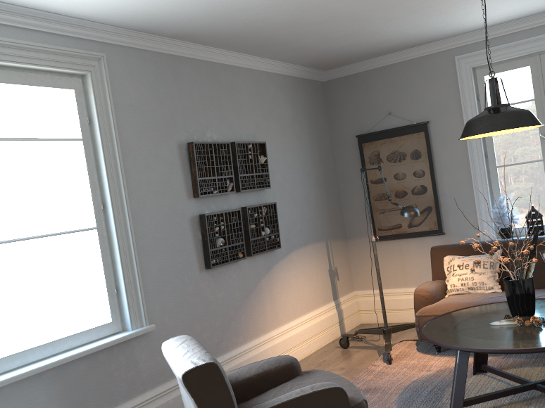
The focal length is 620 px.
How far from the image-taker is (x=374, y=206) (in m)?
6.52

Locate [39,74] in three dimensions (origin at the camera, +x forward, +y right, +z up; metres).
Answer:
(3.71, -1.37, 0.76)

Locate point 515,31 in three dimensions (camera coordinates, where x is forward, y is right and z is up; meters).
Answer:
(5.68, 2.21, 1.57)

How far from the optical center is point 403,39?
5.73 meters

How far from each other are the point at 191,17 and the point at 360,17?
1360mm

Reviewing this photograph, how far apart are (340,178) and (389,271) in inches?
44.3

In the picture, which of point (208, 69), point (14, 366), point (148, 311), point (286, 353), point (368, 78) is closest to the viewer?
point (14, 366)

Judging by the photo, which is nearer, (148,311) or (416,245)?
(148,311)

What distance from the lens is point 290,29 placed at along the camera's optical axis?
4.83 m

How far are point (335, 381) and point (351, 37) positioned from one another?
3.15 metres

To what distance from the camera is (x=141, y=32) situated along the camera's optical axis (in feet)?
14.2

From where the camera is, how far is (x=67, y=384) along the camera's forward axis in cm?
355

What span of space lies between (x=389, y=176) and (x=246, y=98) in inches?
72.1

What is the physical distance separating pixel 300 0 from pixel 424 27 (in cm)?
170

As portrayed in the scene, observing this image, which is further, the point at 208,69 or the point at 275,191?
the point at 275,191

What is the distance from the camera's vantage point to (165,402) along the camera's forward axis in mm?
4114

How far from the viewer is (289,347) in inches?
215

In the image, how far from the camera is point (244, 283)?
16.7 feet

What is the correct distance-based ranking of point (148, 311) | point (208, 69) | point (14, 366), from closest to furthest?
point (14, 366) → point (148, 311) → point (208, 69)

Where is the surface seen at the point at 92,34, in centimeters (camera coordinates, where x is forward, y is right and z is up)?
(402, -114, 108)

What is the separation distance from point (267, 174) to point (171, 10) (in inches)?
73.5

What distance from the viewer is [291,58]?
582 centimetres

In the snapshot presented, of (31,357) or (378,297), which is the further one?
(378,297)
